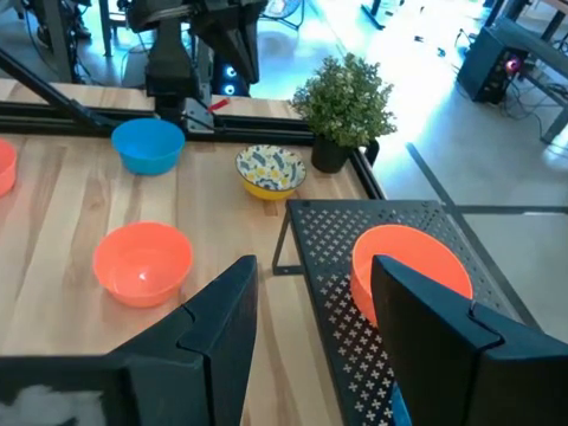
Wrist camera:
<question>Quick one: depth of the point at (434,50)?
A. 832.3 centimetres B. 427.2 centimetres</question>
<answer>B</answer>
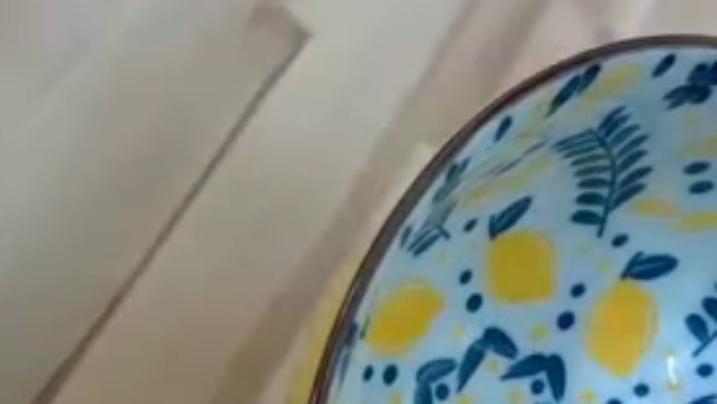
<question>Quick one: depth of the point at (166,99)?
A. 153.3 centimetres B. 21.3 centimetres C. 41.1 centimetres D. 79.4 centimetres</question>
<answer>B</answer>
